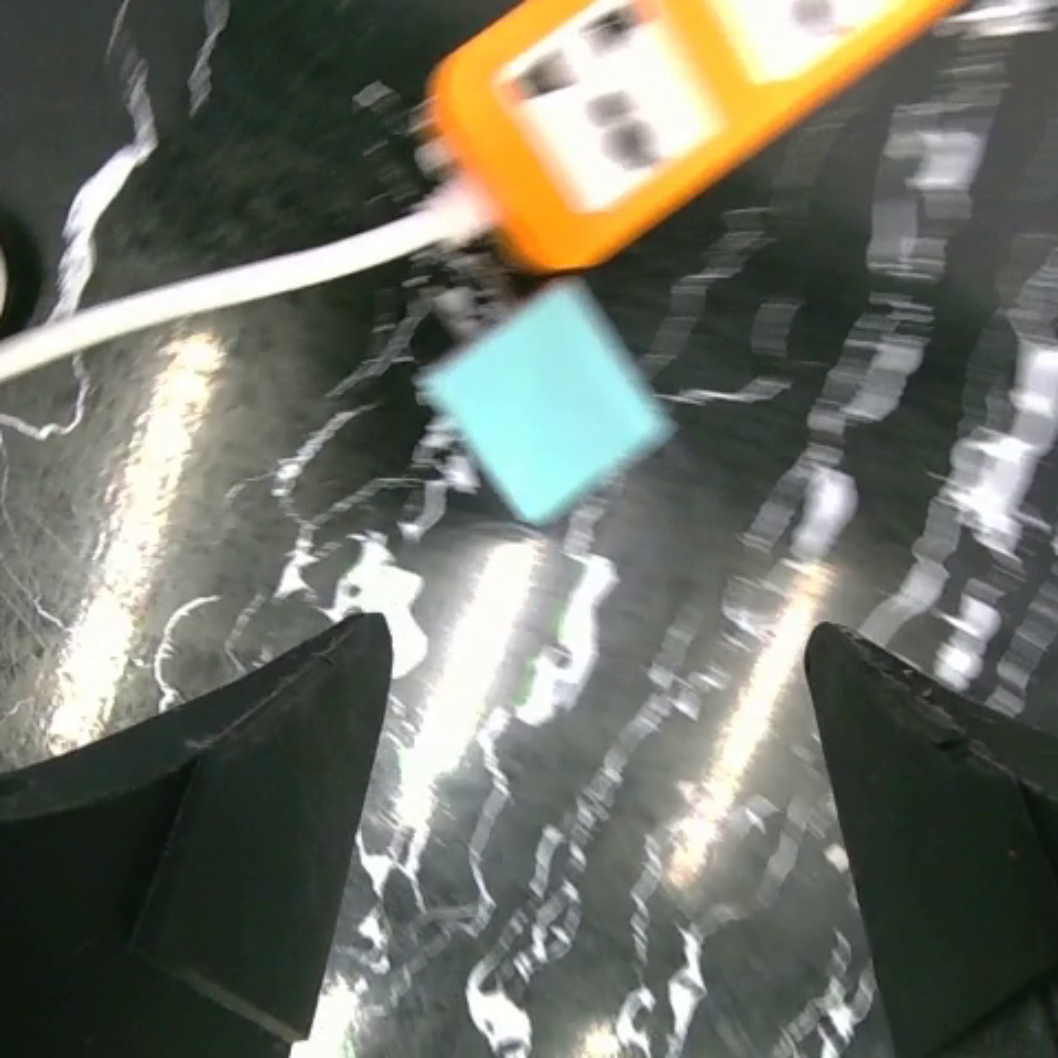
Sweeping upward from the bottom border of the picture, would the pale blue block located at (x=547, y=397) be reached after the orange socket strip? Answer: no
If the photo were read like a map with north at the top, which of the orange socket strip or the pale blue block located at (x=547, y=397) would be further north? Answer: the orange socket strip
